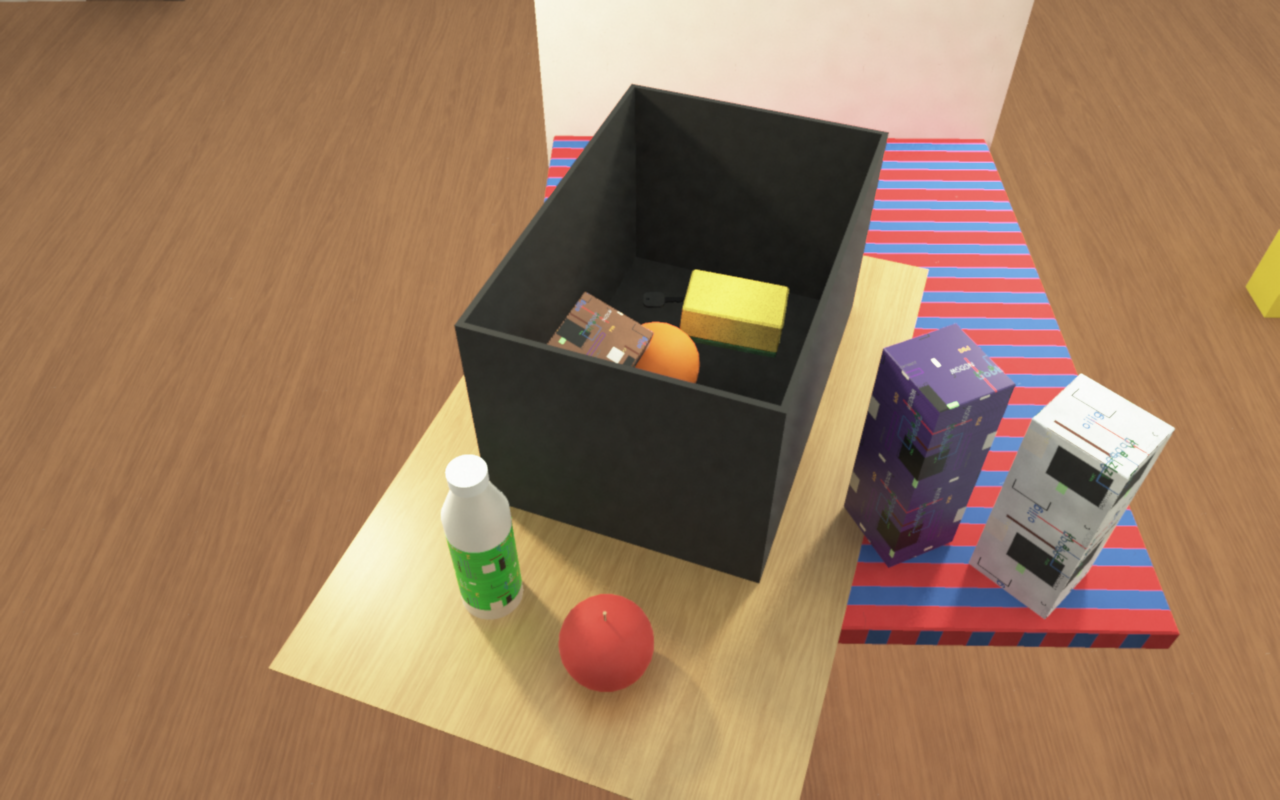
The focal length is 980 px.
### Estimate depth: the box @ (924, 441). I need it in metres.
0.73 m

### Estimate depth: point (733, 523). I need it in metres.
0.79 m

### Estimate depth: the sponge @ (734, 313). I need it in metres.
0.89 m

